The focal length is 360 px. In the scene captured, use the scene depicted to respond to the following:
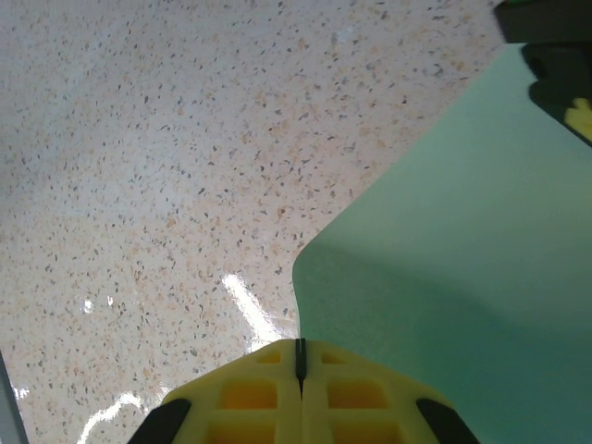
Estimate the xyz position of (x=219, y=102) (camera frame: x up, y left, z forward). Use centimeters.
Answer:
(6.2, 3.9, 18.2)

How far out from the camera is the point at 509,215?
0.117 m

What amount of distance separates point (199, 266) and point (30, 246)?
0.486 ft

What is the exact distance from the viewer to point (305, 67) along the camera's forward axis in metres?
0.162

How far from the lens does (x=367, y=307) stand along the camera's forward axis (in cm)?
13.4

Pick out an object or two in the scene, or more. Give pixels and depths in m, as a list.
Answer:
- sheet (462, 240): 0.122 m

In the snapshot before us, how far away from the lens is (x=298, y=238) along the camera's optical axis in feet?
0.501

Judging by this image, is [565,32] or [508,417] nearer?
[565,32]

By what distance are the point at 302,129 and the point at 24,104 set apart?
0.787 ft

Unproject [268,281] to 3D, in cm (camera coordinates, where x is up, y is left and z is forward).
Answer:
(-2.4, 1.2, 15.6)

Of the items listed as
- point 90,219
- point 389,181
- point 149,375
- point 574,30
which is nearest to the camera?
point 574,30

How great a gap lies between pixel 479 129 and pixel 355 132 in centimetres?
4.6

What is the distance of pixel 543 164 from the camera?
0.114m

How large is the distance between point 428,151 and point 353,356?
86mm

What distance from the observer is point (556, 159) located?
113 mm

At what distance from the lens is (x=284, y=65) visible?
0.548 feet

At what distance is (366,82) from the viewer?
0.485 feet

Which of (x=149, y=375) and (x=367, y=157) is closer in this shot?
(x=367, y=157)
